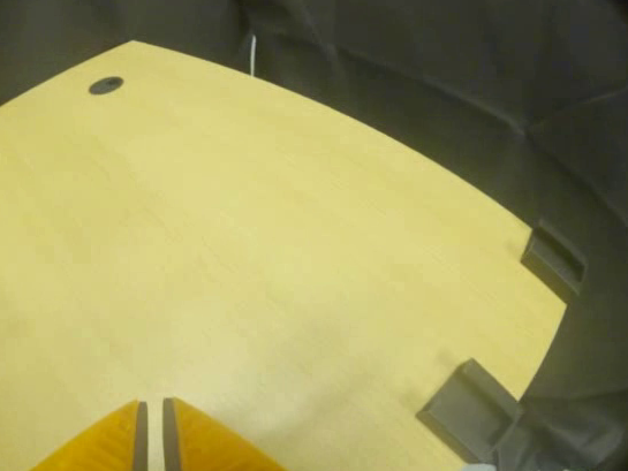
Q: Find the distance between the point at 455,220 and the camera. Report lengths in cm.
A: 33.2 cm.
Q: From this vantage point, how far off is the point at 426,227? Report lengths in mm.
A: 321 mm.
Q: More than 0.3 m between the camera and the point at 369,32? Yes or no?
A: Yes.
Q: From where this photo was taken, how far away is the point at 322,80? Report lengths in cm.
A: 62.8 cm.
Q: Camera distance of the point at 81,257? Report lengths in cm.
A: 26.2 cm.
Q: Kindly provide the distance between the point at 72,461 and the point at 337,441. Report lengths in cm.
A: 17.4 cm.
